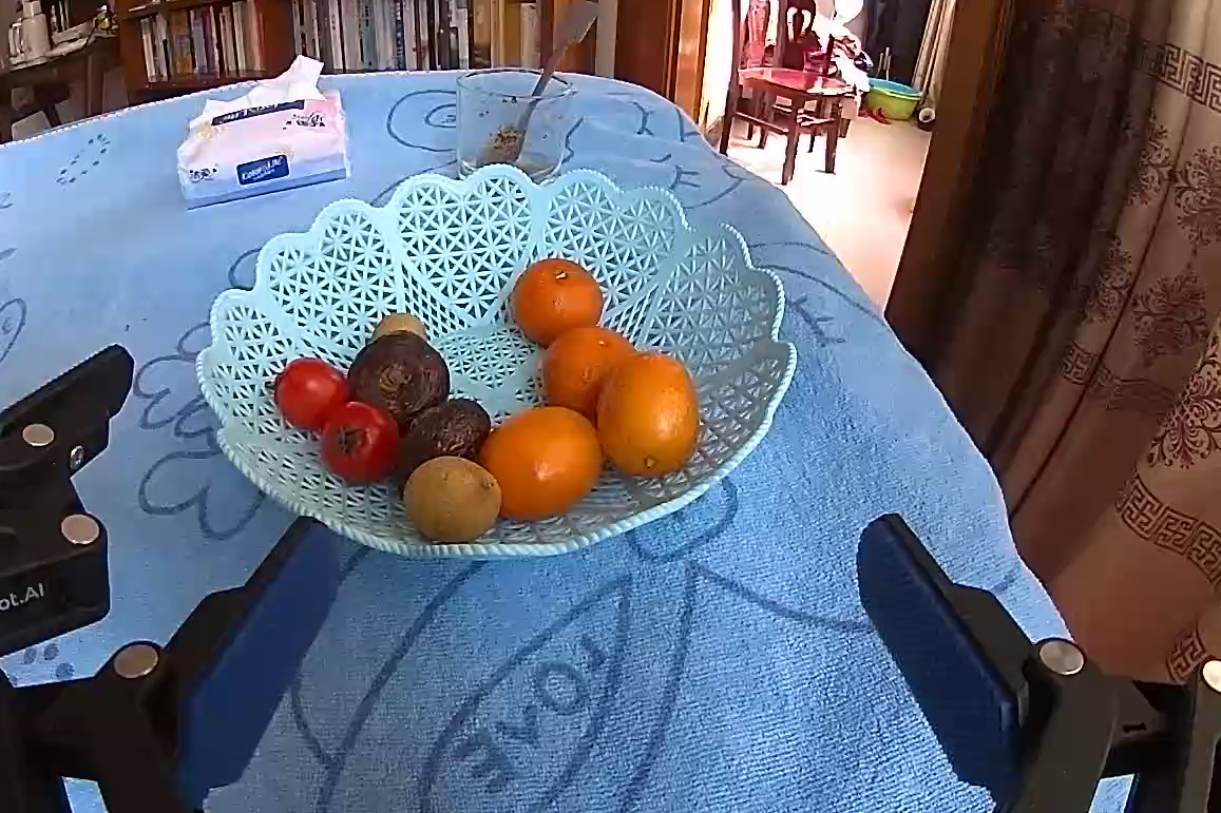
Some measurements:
Operator: Tell me how far it is between the orange at (x=649, y=405) and the dark fruit at (x=450, y=429). (in inches) Digits only.
Robot: 2.5
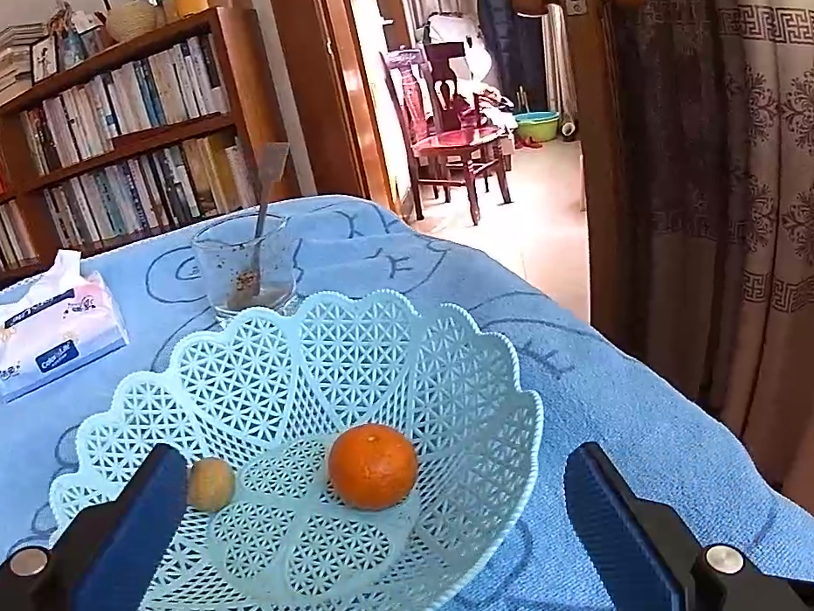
Operator: Tell me how far it is between the lattice plastic basket at (x=282, y=580) and the orange at (x=369, y=458). (in inches) Digits only.
Robot: 2.6
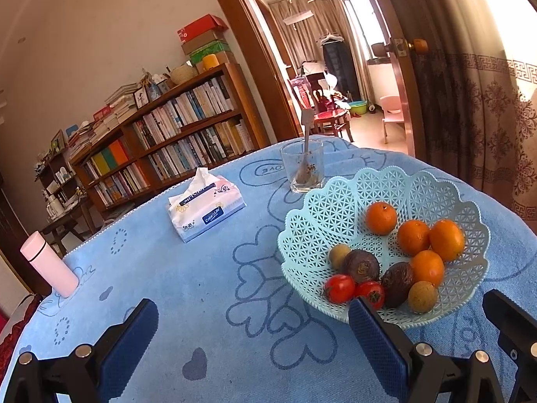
Operator: Tell me how far it is between the mint lattice basket at (x=329, y=218) and the tissue pack at (x=211, y=198). (in inches) Digits only.
Robot: 8.0
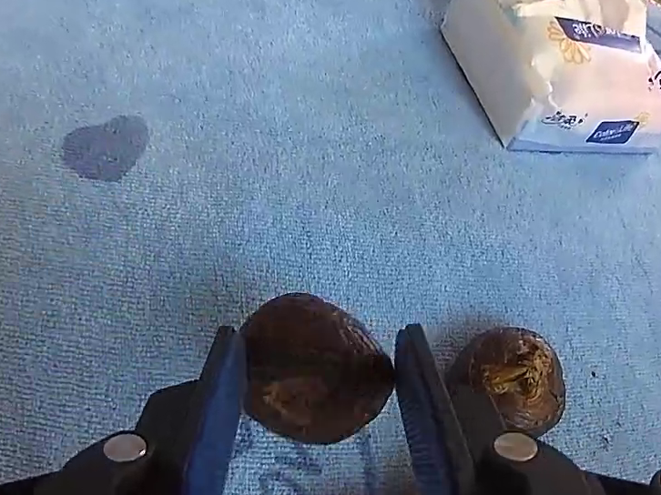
Operator: Tell me how far it is between the dark brown round fruit at (x=322, y=376) and the tissue pack at (x=560, y=80). (in inches) Digits only.
Robot: 7.3
